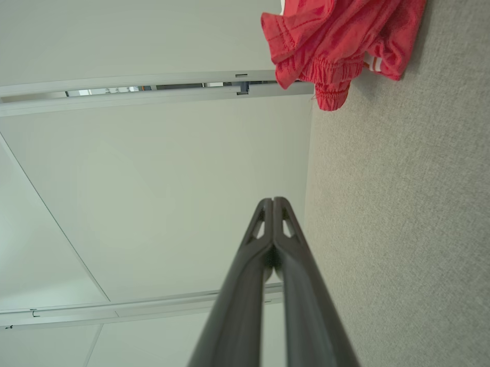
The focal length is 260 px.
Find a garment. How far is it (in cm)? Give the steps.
Pixel: (325, 32)
Edge pixels: (271, 55), (410, 55)
Apparent size = 410 - 271 = 139 px
Actual size ~ 9.5 cm
Depth = focal length * actual size / apparent size = 260 * 9.5 / 139 = 17.8 cm
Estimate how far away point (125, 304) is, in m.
1.228
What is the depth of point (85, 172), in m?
0.819
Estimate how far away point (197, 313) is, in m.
1.237
